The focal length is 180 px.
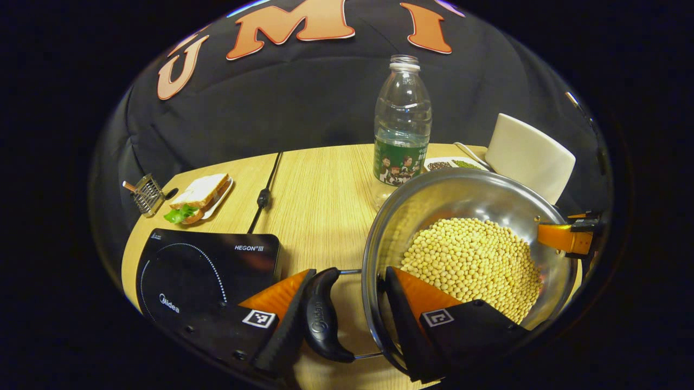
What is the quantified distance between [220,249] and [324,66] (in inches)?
18.89

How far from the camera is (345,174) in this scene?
0.322 metres

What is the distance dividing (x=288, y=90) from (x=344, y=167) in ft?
0.978

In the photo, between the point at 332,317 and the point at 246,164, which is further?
the point at 246,164

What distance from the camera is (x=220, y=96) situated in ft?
1.076

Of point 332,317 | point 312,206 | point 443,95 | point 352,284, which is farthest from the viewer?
point 443,95

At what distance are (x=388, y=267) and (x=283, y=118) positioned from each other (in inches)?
19.07

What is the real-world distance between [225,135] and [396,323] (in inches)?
25.22

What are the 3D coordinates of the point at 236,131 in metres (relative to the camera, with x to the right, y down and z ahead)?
(-0.345, -0.232, 0.433)

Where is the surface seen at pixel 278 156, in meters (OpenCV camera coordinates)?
(-0.168, -0.110, 0.400)

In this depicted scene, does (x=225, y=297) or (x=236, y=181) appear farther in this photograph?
(x=236, y=181)

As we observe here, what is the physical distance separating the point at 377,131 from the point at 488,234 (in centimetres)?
20.4

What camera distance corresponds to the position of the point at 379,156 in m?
0.184

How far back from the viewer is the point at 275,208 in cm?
25.7

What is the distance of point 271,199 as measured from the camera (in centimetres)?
27.8

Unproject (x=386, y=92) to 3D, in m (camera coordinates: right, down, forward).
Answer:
(0.040, -0.116, 0.141)

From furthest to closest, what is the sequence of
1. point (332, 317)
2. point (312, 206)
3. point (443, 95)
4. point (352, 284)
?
1. point (443, 95)
2. point (312, 206)
3. point (352, 284)
4. point (332, 317)

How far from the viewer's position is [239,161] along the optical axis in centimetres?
43.0

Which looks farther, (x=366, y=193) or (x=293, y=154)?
(x=293, y=154)

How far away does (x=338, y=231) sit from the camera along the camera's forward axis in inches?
8.51

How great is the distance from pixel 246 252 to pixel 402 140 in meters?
0.196

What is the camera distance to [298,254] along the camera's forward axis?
18.9cm

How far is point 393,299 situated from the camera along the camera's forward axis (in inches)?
3.68
